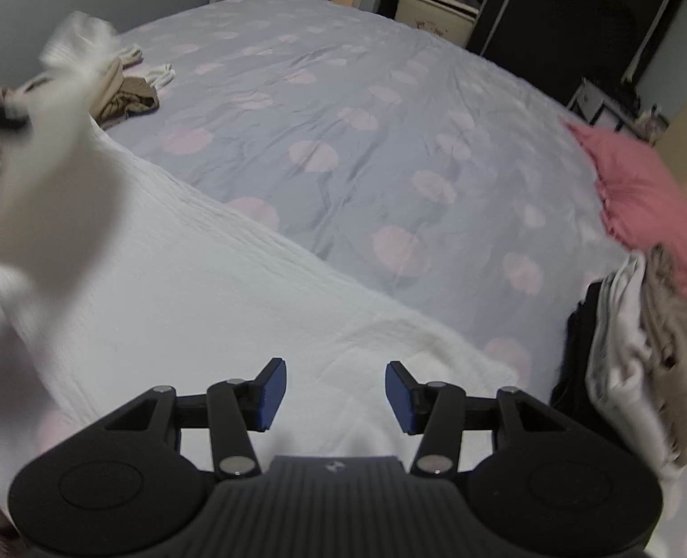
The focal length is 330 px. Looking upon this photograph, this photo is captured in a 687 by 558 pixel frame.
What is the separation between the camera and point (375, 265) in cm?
36.4

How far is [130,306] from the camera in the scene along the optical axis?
272mm

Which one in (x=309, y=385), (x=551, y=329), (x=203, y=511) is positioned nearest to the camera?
(x=203, y=511)

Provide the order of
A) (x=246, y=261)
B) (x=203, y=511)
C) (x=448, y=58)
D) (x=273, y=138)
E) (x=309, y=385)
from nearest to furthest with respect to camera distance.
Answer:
(x=203, y=511), (x=309, y=385), (x=246, y=261), (x=273, y=138), (x=448, y=58)

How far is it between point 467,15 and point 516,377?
7.524ft

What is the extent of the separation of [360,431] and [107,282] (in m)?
0.281

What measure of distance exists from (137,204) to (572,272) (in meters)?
0.620

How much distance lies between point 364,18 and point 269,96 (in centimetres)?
86.6

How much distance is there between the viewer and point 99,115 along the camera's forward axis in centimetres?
37.8

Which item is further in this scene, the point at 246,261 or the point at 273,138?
the point at 273,138

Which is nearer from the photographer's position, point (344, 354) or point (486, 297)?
point (344, 354)

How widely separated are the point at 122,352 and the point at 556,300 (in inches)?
20.56

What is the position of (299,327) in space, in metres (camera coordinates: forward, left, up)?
(0.306, 0.041, -0.044)

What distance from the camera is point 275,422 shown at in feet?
0.837

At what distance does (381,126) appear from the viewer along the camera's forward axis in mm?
527

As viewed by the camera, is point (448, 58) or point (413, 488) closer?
point (413, 488)

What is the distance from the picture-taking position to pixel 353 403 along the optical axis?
27.9 cm

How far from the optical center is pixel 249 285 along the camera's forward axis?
31.6 cm

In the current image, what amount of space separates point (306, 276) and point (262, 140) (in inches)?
9.09

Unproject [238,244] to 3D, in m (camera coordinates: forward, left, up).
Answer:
(0.337, 0.108, 0.036)

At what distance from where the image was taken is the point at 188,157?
39.0 cm

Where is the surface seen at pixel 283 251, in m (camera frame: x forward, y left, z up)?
(0.346, 0.062, 0.028)

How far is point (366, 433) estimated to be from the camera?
267mm
